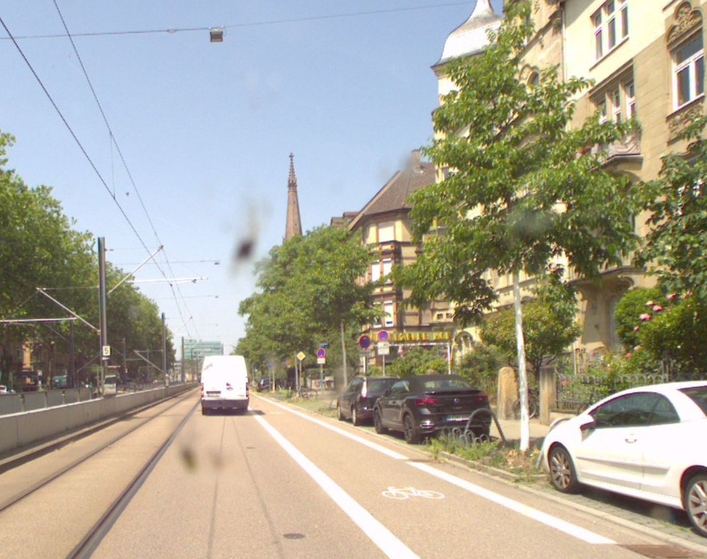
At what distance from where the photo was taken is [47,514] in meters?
6.78

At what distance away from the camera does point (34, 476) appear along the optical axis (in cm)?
967

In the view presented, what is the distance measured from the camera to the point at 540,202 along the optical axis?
11.3m

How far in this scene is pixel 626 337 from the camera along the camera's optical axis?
18.5 metres

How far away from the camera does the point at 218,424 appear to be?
2098 cm

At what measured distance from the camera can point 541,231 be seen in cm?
1216

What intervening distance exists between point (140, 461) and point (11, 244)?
1516 inches

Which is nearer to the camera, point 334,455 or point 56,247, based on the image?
point 334,455

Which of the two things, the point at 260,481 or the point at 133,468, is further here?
the point at 133,468

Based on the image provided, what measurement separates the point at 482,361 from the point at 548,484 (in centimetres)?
1553

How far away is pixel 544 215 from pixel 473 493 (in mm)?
4789

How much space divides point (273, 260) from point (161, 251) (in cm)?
4397

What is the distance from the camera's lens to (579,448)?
867cm

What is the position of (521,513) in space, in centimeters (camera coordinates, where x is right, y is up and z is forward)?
(180, -260, 765)

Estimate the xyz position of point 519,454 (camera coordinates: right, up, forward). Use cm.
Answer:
(267, -295, 1168)

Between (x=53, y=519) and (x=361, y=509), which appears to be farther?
(x=361, y=509)

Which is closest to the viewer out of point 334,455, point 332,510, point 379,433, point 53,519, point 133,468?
point 53,519

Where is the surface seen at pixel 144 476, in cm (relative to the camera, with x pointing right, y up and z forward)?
(-332, -306, 967)

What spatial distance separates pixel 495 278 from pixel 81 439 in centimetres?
1105

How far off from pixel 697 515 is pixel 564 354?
19.1m

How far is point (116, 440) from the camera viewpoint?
15.9 meters

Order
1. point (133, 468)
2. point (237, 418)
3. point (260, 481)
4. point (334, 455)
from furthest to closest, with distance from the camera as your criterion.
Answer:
point (237, 418), point (334, 455), point (133, 468), point (260, 481)

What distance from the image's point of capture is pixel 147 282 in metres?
24.8
